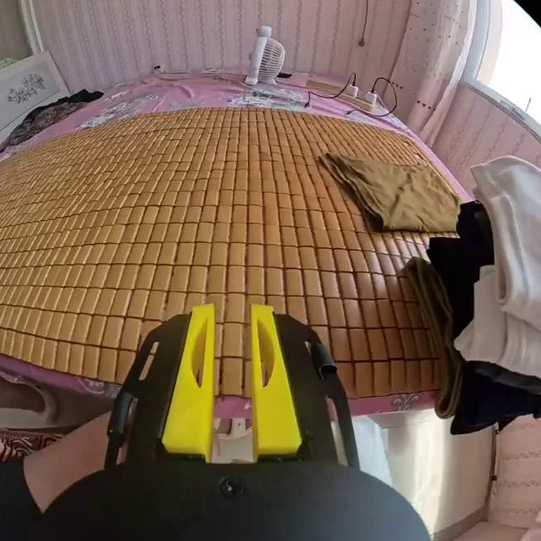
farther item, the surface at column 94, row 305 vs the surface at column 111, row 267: surface at column 111, row 267
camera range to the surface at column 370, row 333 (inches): 10.9
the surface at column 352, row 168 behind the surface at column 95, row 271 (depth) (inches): 7.5
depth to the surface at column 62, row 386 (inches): 7.7
